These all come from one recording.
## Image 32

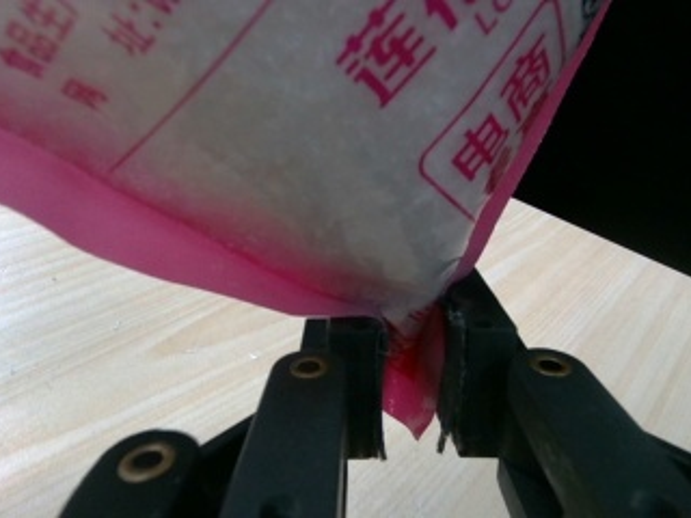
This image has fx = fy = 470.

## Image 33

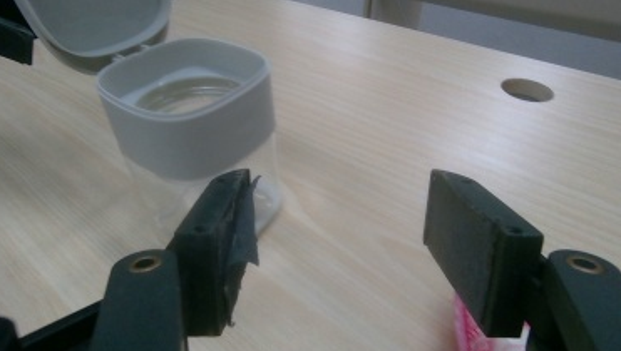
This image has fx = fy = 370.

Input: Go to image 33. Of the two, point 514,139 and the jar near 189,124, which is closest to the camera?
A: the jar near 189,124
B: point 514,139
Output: A
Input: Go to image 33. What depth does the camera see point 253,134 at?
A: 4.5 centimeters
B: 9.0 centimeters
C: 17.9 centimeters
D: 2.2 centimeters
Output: C
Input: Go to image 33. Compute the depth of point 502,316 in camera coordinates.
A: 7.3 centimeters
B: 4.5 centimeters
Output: A
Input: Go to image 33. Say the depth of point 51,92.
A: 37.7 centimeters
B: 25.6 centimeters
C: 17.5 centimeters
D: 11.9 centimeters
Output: A
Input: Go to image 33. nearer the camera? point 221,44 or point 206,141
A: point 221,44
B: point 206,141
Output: B
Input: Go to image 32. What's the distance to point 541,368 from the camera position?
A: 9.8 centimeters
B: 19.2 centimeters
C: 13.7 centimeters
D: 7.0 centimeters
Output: D
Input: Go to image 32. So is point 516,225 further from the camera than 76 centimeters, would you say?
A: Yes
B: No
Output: B
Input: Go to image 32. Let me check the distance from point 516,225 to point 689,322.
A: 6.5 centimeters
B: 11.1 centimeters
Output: B
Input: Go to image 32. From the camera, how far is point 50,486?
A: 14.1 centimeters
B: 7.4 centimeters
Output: A
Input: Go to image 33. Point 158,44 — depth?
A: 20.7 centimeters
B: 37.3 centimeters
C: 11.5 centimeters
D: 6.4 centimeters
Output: A
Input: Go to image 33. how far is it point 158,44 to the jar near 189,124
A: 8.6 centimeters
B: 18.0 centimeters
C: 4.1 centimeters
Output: A
